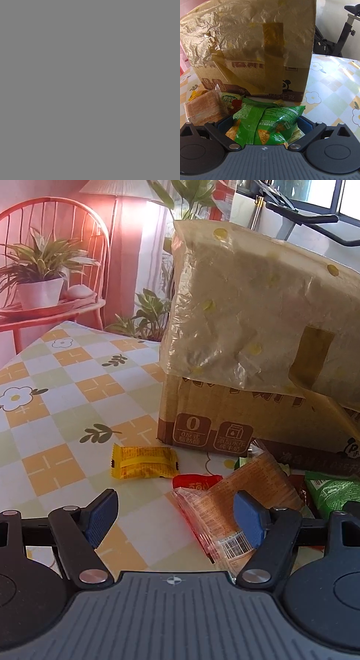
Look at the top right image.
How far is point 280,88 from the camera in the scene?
0.666ft

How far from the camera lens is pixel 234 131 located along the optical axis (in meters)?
0.112

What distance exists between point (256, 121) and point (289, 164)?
7.9 centimetres

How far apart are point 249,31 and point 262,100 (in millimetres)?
153

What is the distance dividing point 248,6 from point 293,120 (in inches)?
6.18

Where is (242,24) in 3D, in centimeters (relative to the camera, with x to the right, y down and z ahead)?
(-3.7, -9.3, 12.1)

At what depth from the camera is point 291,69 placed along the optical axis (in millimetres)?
166

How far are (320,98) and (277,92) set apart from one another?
0.348ft

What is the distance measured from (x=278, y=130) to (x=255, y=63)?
0.368ft

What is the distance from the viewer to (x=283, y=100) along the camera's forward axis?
22.7cm

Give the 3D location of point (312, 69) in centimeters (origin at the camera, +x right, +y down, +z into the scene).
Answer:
(13.7, -6.6, 30.8)

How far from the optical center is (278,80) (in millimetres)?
189

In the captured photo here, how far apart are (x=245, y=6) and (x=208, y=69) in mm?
169

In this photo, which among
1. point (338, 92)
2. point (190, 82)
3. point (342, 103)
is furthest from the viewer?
point (190, 82)

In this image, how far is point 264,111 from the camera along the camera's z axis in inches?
5.05

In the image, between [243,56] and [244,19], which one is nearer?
[244,19]

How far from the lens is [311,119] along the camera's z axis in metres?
0.189

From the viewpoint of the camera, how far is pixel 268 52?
14.8cm

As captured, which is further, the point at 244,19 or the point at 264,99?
the point at 264,99

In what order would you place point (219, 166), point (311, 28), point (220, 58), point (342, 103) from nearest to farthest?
point (219, 166)
point (311, 28)
point (220, 58)
point (342, 103)

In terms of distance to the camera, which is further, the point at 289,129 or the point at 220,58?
the point at 220,58

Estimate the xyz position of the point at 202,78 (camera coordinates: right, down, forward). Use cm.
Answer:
(-18.6, -3.3, 24.2)

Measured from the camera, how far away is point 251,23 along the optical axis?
11.9 cm
